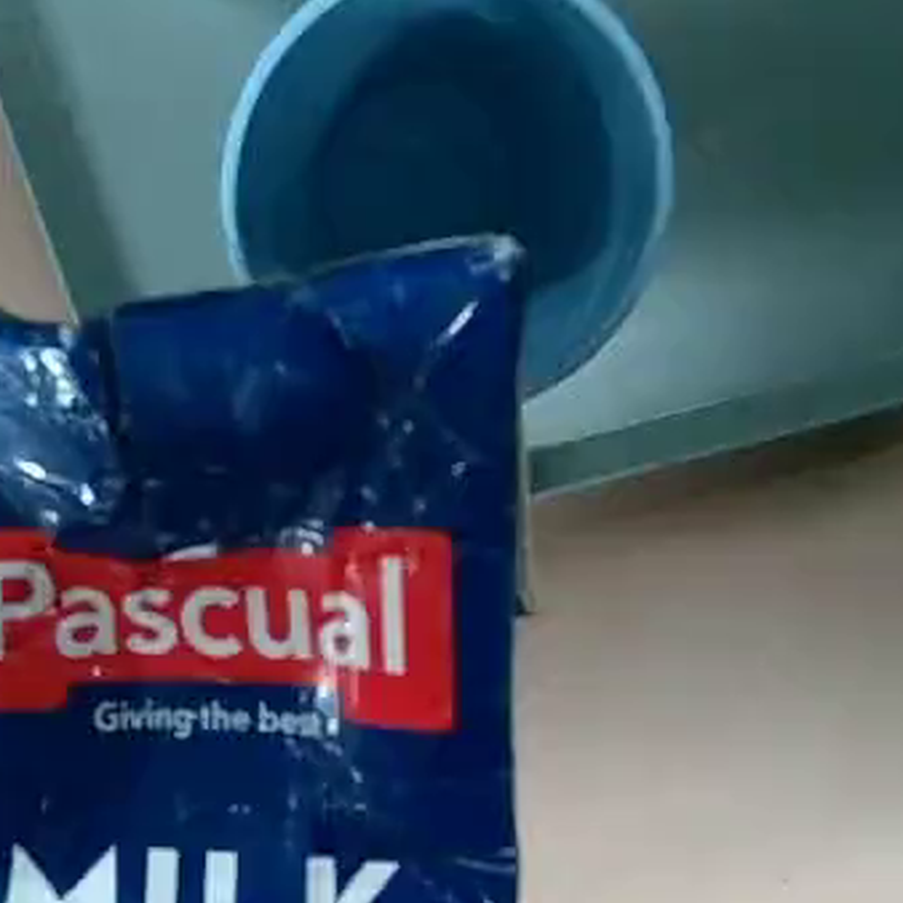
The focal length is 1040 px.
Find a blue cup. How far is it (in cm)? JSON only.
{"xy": [447, 161], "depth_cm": 27.2}
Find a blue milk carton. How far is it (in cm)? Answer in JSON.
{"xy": [209, 706], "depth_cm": 10.2}
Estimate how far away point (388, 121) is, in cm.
26.9
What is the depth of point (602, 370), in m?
0.295
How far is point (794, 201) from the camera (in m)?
0.275
